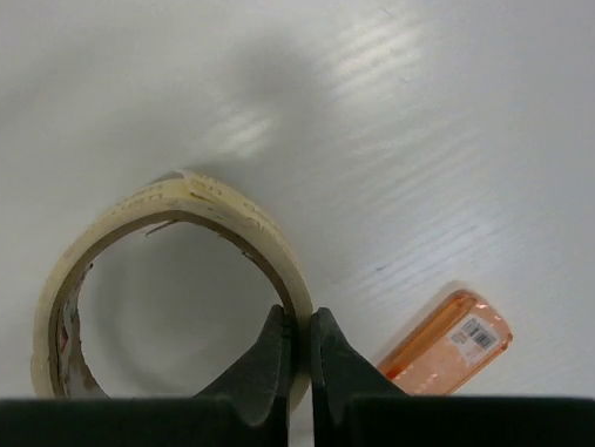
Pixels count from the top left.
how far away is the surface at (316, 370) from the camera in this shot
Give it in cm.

9

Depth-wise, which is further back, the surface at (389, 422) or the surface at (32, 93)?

surface at (32, 93)

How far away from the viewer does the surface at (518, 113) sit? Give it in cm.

16

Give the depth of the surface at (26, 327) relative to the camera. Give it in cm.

18

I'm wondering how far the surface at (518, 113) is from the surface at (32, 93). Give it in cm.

17

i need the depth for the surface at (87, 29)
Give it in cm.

15

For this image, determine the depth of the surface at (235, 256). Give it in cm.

17

